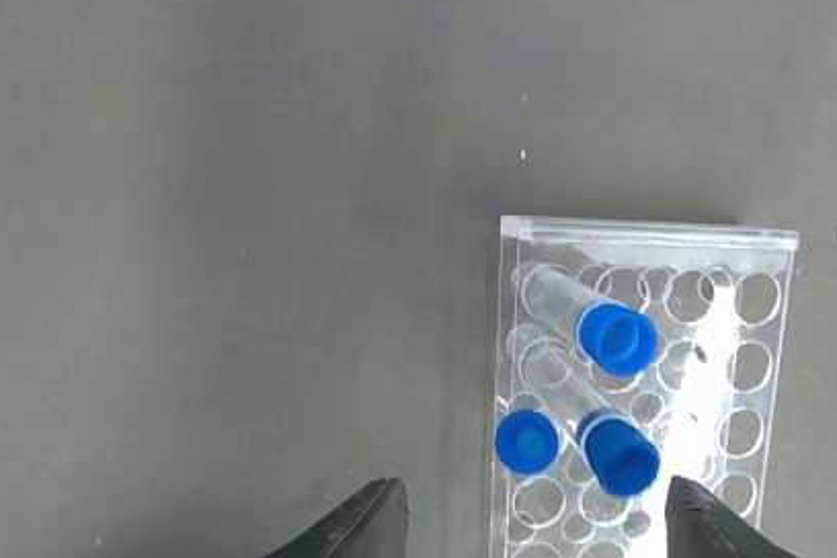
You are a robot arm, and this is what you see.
**Question:** Do you need to move left to be aligned with the blue cap at (620, 339)? Yes or no?
**Answer:** no

**Question:** Tell me how far into the scene the blue cap at (620, 339) sits, measured from the camera. (in cm) Leave out the unit.
**Answer:** 15.7

